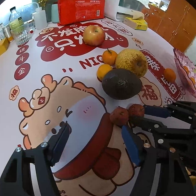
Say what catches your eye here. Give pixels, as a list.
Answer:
- pink dish [187,65]

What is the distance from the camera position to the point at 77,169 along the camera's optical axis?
0.380ft

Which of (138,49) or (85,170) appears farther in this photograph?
(138,49)

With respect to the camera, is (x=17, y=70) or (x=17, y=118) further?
(x=17, y=70)

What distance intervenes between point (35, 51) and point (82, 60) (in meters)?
0.17

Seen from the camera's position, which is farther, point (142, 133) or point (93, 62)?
point (93, 62)

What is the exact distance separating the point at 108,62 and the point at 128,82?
87 mm

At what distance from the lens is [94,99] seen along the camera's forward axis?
6.88 inches

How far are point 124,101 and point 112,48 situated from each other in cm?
18.0

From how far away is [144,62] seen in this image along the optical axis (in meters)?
0.16

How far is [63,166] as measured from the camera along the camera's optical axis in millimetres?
114

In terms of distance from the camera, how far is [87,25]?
1.129 ft

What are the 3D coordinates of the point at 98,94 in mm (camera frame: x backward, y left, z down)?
(-182, -2, -7)

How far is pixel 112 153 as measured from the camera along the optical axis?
0.446 ft

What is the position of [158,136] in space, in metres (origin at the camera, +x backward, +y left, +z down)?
(-0.092, -0.075, 0.047)

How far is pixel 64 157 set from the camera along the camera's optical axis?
0.12 metres

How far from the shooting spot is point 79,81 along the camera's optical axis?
19.0cm

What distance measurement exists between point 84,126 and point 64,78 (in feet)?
0.35
